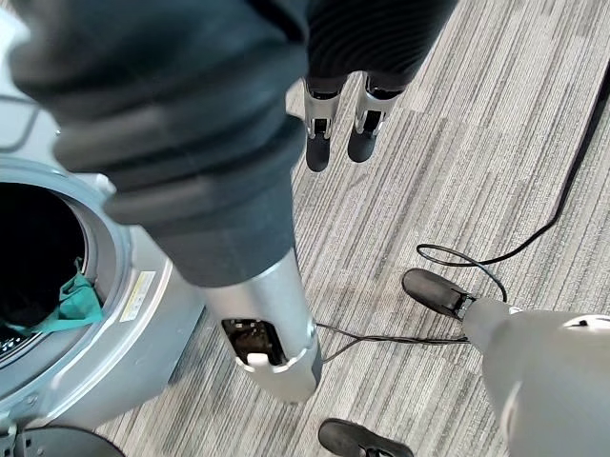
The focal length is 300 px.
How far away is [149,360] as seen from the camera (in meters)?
0.58

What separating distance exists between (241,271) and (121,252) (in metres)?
0.45

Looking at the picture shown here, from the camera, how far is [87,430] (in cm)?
45.5

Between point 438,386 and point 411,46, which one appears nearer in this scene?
point 411,46

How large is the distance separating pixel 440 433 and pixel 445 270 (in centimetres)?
31.3

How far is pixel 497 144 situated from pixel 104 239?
738mm

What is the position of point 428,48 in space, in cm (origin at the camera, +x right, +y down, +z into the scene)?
(4.9, -6.9, 10.6)

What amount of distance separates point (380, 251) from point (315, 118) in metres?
0.52

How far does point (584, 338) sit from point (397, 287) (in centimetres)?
40.8

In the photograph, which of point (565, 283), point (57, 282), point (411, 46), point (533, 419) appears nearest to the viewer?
point (411, 46)

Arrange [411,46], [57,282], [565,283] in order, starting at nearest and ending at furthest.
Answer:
[411,46], [57,282], [565,283]

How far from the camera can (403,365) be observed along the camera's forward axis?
1.994 feet

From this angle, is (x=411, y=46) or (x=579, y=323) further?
(x=579, y=323)

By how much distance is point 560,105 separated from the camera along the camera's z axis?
59.6cm

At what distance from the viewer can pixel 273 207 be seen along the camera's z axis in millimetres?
67

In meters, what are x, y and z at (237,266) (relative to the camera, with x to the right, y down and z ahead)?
(-0.012, 0.005, 0.068)

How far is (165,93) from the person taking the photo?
0.157 feet

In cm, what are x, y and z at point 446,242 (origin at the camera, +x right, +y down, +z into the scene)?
(32.0, -0.1, 61.6)

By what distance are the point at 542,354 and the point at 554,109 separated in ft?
1.98

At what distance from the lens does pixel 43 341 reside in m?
0.43

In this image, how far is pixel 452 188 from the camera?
2.051 feet

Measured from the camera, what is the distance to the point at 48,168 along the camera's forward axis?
0.33m
